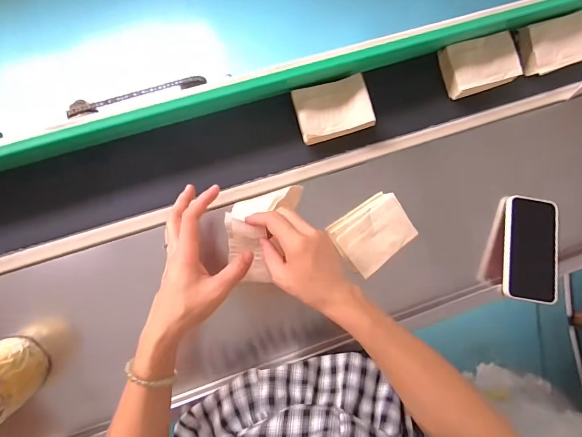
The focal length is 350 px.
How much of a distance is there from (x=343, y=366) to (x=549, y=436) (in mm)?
1417

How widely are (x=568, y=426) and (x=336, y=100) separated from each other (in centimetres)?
152.7

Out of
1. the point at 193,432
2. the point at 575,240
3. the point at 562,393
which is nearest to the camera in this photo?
the point at 193,432

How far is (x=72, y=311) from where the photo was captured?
0.679m

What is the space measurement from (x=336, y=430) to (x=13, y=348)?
0.402 metres

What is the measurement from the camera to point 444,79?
0.522 meters

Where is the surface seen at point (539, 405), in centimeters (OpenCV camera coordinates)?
(95.2, 71.6, 133.8)

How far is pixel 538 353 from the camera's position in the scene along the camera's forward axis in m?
1.499

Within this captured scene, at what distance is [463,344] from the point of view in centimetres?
150.6

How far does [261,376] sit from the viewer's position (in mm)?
412

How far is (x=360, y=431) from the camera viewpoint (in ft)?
1.033

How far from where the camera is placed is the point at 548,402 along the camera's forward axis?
4.301 ft

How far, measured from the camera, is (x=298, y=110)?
0.477 meters

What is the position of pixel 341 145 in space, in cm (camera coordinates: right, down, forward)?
(7.3, -10.5, 50.2)

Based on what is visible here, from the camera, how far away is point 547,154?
29.61 inches

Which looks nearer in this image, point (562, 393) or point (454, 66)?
point (454, 66)

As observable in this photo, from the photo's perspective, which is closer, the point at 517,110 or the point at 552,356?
the point at 517,110

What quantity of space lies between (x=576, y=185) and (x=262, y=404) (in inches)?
28.88

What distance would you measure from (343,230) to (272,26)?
1422 millimetres

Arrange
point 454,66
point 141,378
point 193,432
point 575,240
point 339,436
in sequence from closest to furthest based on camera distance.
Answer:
1. point 339,436
2. point 141,378
3. point 193,432
4. point 454,66
5. point 575,240

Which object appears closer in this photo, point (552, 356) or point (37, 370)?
point (37, 370)

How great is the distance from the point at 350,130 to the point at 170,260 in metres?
0.290

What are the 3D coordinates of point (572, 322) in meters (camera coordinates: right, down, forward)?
(1.266, 0.467, 1.569)
